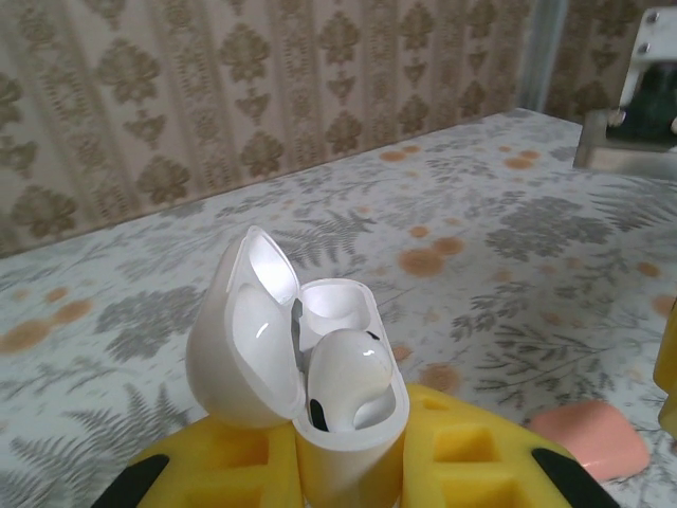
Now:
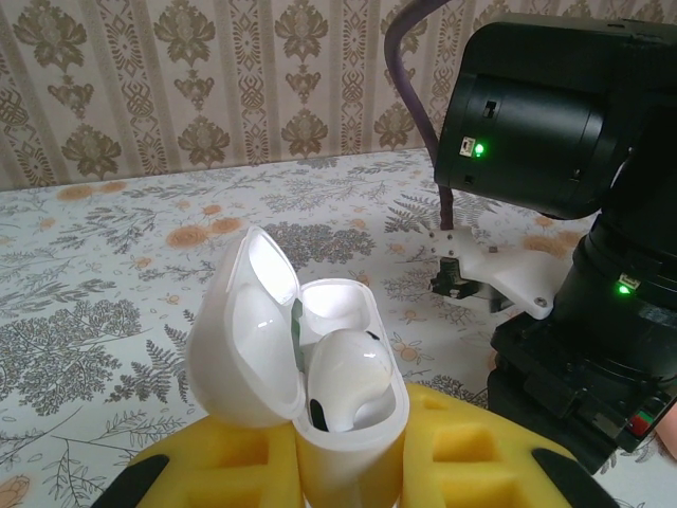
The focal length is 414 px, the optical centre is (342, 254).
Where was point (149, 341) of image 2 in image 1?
out of view
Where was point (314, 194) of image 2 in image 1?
[178, 250]
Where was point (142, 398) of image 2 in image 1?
out of view
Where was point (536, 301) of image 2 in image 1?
hidden
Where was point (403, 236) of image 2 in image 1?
hidden
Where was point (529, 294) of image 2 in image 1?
hidden
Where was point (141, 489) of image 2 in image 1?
on the gripper
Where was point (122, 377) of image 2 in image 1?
out of view
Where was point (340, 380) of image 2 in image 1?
moved
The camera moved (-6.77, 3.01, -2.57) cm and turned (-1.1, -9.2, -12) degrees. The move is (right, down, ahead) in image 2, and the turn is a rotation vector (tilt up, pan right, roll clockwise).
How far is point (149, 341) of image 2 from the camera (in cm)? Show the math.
In image 1: out of view, so can't triangulate
Depth by eye ≈ 31.2 cm
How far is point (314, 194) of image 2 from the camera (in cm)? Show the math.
In image 1: (178, 250)
Lens distortion: small
With the camera's turn undone = (178, 250) rotated by (1.1, 9.2, 12) degrees = (255, 217)
Shift in x = 255 − 314 = -59 px
Pixels from centre = 255 − 342 = -87 px
Depth = (focal length × move right − pixels from centre × move ahead) / shift = (414 × (-6.77) − (-87) × (-2.57)) / (-59) = (-2802.78 − 223.59) / (-59) = -3026.37 / (-59) = 51.3 cm
